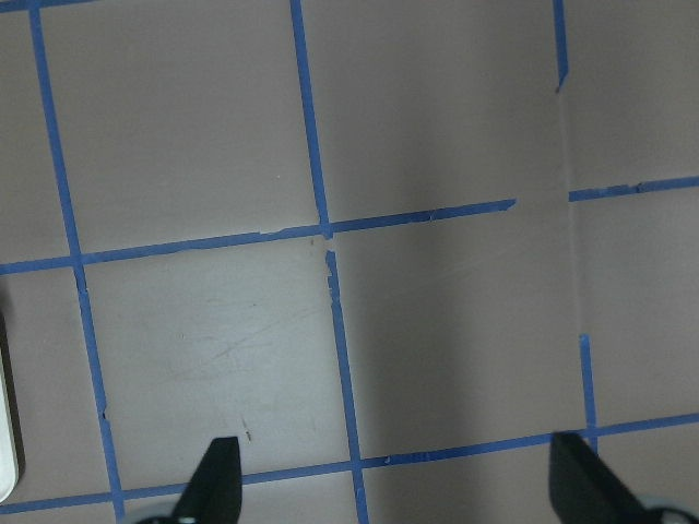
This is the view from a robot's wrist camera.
**distance camera the spot at pixel (x=101, y=361)
Measure in centimeters.**
It's roughly 49.4 cm from the lens.

**I'd like the distance from the camera to the spot at pixel (x=360, y=200). Measure in centimeters.**
Looks like 48.6 cm.

**From where this photo was taken, how far away is the spot at pixel (x=69, y=361), in centimeters?**
49.3 cm from the camera.

**Tell me how far it is between the spot at pixel (x=101, y=361) and the spot at pixel (x=407, y=396). Measure in centimeters.**
Looks like 30.3 cm.

**Depth reading at the spot at pixel (x=407, y=396), in centimeters?**
Roughly 50.3 cm.

